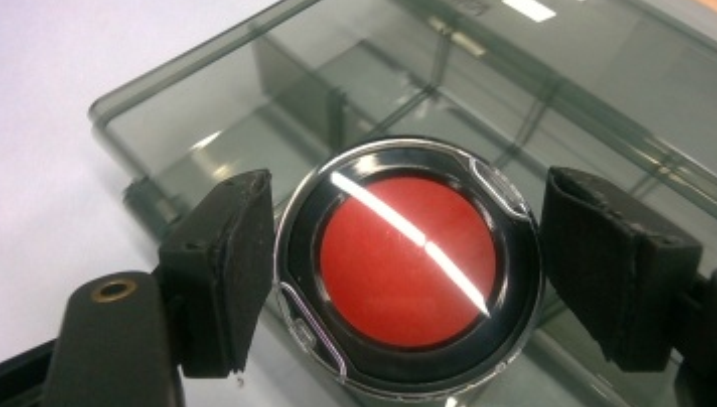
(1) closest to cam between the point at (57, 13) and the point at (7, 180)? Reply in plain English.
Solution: Checking the point at (57, 13) against the point at (7, 180), the one with less depth is the point at (7, 180).
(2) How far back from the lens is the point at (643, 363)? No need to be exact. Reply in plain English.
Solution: The distance from the camera to the point at (643, 363) is 7 centimeters.
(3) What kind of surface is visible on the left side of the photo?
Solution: A plain, pale white surface is visible there.
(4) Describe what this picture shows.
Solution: A black two-fingered gripper is around a round black case with a red center and a clear rim, above a see-through divided box.
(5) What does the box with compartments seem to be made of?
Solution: It seems to be made of clear, slightly grey-tinted plastic.
